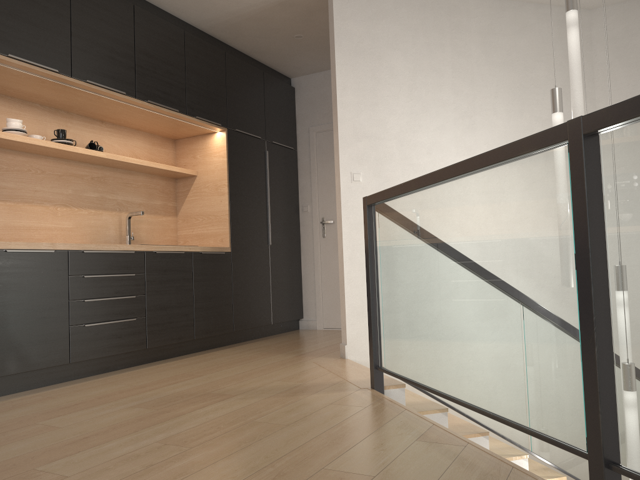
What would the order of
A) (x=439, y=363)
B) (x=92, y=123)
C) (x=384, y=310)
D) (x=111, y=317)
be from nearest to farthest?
(x=439, y=363) → (x=384, y=310) → (x=111, y=317) → (x=92, y=123)

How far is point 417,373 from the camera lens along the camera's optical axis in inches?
95.6

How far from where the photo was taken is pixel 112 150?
4.50 metres

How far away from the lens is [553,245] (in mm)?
1579

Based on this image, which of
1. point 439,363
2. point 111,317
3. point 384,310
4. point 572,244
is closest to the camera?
point 572,244

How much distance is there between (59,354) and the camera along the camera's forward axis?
331 cm

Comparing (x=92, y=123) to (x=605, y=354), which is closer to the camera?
(x=605, y=354)

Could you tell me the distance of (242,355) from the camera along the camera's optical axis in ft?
13.8

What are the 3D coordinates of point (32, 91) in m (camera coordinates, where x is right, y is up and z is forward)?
(-1.90, 0.98, 3.67)

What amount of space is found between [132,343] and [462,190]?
8.81 ft

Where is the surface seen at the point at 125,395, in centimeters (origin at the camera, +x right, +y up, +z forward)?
(-103, -83, 295)

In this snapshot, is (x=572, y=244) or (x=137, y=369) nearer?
(x=572, y=244)

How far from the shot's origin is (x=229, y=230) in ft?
15.8

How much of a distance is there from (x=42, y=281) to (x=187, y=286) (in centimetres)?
123

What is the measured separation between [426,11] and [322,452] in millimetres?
3437

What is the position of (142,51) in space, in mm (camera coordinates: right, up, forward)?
(-1298, 1375, 4045)

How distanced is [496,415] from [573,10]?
7.30ft

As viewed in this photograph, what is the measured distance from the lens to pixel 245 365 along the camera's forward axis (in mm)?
3720

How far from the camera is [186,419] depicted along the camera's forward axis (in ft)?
7.93

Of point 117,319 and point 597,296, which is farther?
point 117,319

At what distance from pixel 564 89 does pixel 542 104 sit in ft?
0.87

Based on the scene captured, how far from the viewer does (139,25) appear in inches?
159

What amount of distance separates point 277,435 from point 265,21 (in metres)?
3.58
